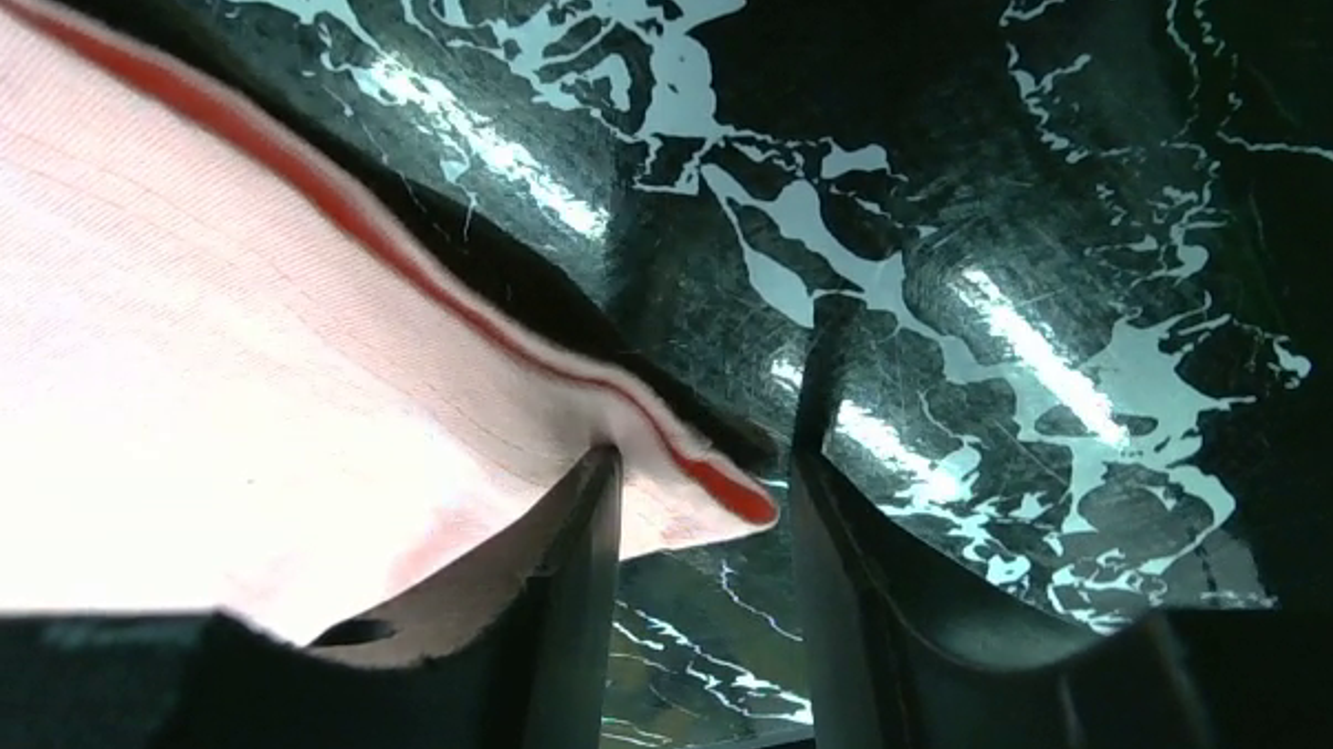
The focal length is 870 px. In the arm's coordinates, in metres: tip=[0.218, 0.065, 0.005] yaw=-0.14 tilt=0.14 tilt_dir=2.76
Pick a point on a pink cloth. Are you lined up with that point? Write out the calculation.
Pink cloth: pixel (268, 418)
Going straight down, the gripper lands at: (705, 457)
Offset right in the picture ≈ -0.076 m
Offset up in the picture ≈ 0.004 m
Picture right, in the arm's axes = (cos(yaw), sin(yaw)) = (cos(-0.14), sin(-0.14)) = (0.990, -0.140)
Picture up, in the arm's axes = (-sin(yaw), cos(yaw)) = (0.140, 0.990)
Move = offset right · picture right + offset up · picture up = -0.076 · (0.990, -0.140) + 0.004 · (0.140, 0.990) = (-0.075, 0.015) m
New position = tip + move = (0.218, 0.065) + (-0.075, 0.015) = (0.143, 0.080) m
Length of the move = √((-0.075)² + 0.015²) = 0.076 m
Lined up (within 0.02 m)? 0.076 ≥ 0.02, so no
